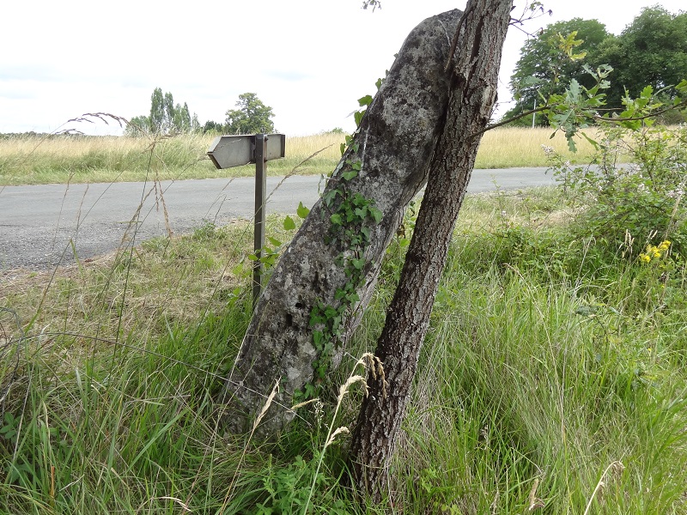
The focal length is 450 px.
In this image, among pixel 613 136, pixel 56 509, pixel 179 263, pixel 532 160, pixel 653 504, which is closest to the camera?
pixel 56 509

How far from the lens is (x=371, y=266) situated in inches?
81.7

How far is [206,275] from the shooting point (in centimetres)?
343

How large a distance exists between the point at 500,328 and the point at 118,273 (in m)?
2.62

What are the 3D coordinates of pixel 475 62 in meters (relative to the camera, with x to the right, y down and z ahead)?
(0.47, -0.69, 1.60)

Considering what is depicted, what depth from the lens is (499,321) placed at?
264cm

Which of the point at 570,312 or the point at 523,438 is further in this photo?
the point at 570,312

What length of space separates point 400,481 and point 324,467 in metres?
0.33

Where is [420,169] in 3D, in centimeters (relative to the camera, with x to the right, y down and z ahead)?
(34, -39, 199)

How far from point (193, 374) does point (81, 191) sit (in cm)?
671

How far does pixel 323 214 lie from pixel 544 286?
2155mm

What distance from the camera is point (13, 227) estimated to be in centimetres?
519

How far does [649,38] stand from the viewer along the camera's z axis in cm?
3912

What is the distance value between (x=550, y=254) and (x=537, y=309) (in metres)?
1.47

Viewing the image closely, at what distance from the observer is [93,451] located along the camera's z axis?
1.59 meters

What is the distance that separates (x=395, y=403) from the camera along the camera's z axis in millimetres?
1812

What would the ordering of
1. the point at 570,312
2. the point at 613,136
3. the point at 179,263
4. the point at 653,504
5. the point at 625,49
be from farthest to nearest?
1. the point at 625,49
2. the point at 613,136
3. the point at 179,263
4. the point at 570,312
5. the point at 653,504

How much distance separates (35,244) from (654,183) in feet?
19.6

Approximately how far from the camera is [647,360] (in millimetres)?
2555

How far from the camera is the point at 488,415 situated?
2.20m

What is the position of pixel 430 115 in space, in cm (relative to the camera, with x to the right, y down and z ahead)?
(36, -59, 188)

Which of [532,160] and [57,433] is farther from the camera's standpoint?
[532,160]

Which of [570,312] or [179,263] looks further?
[179,263]
